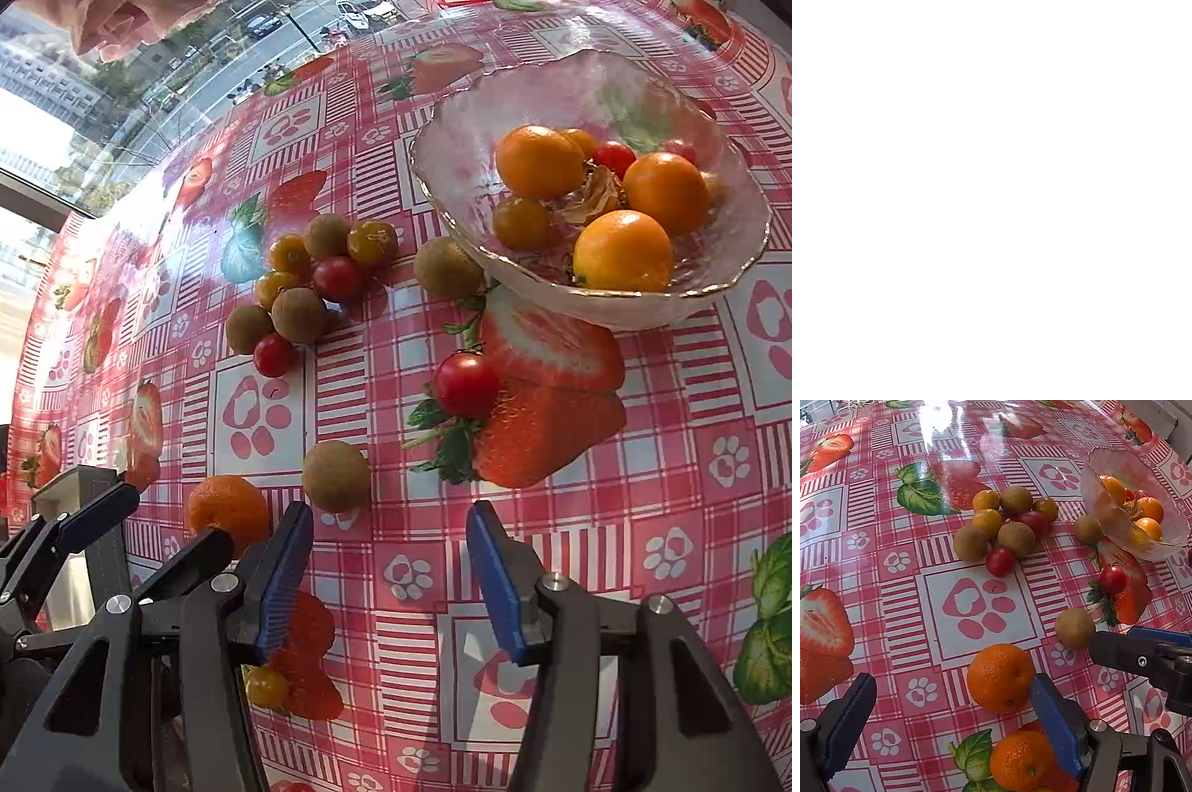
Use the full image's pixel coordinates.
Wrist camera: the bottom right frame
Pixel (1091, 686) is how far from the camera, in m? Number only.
0.154
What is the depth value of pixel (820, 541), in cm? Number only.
16.0
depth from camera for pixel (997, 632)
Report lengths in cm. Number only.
15.8
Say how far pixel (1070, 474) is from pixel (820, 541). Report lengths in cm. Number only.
26.3
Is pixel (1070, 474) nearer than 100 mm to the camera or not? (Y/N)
N
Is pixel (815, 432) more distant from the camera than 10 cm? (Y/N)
Y
